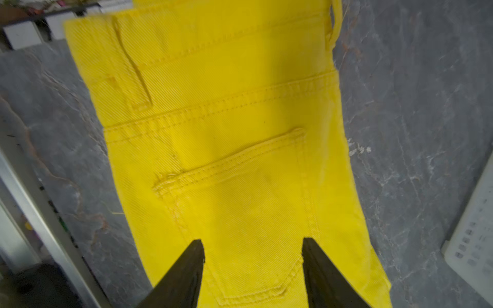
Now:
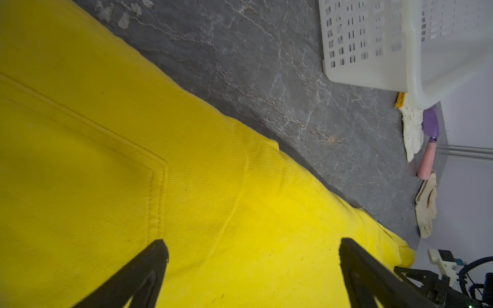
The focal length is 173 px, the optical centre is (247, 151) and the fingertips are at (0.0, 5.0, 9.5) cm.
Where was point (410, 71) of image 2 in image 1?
out of view
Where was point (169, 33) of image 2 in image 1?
[367, 168]
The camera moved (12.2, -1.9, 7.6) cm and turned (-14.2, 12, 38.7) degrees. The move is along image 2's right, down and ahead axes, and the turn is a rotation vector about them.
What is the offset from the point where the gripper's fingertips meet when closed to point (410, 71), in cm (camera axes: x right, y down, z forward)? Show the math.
Same point in image 1: out of view, so can't triangulate
Depth ≈ 13.2 cm
Right of the camera ≈ 12.5 cm
Down from the camera ≈ -5.8 cm
From the fingertips = (right, down, depth) - fingertips = (12.5, -5.8, 13.2) - (0.0, 5.0, 9.5) = (12.5, -10.8, 3.7) cm
Between the fingers? no
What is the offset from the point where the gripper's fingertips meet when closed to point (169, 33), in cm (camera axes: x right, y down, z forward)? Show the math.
Same point in image 1: (367, 168)
Lens distortion: small
Without the rotation = (367, 168) rotated by (14.2, -12, -38.7) degrees = (299, 65)
Shift in x = 299 - 169 = 130 px
Pixels from centre = 299 - 247 = 52 px
Depth = (focal length × move right - pixels from centre × move ahead) / shift = (173 × 12.2 - 52 × 7.6) / 130 = (2110.6 - 395.2) / 130 = 1715.4 / 130 = 13.2 cm
Right of the camera ≈ -6.0 cm
Down from the camera ≈ -8.5 cm
From the fingertips = (right, down, depth) - fingertips = (-6.0, -8.5, 13.2) - (0.0, 5.0, 9.5) = (-6.0, -13.5, 3.7) cm
Between the fingers? no
